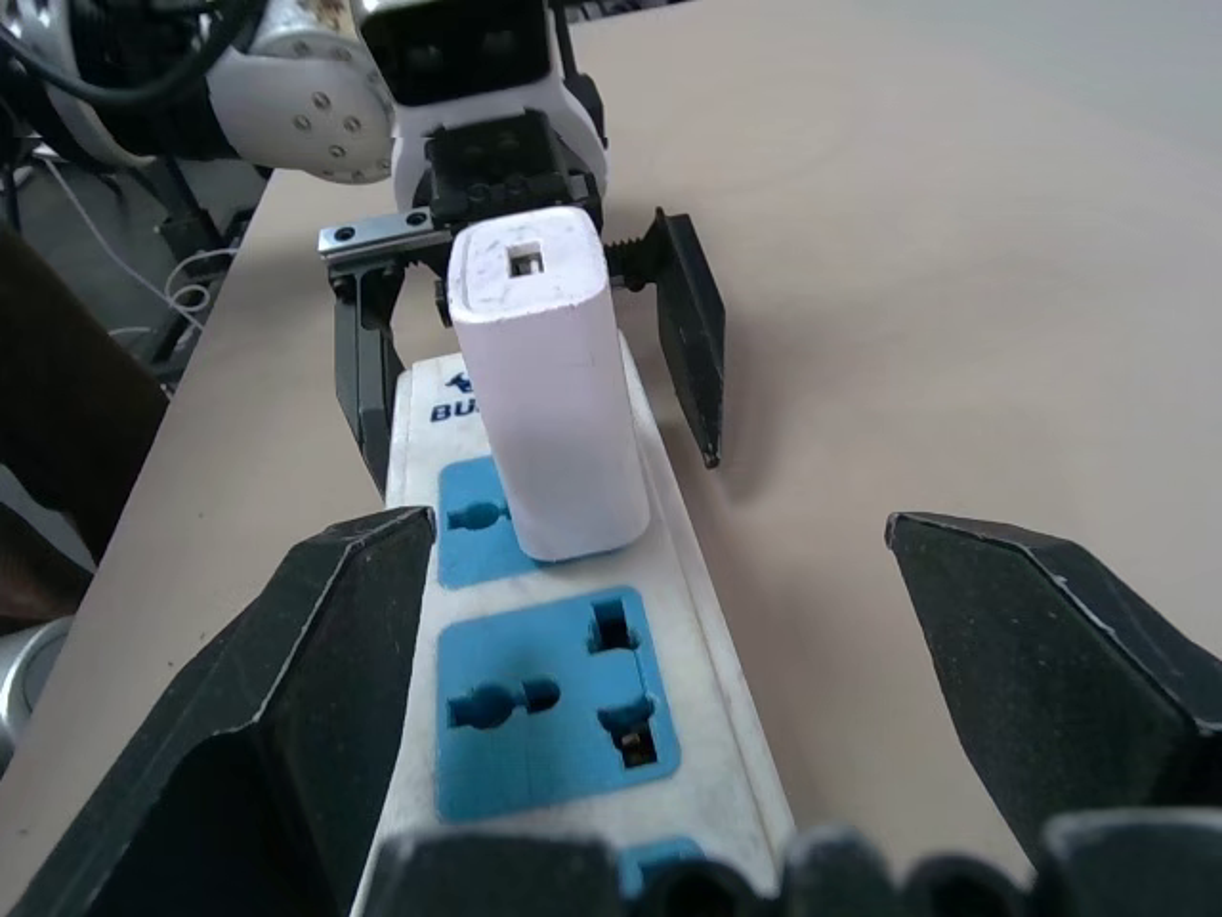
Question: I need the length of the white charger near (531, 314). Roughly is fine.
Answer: ~6cm

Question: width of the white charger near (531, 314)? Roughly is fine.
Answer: ~2cm

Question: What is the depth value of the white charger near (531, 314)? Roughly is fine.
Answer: ~11cm

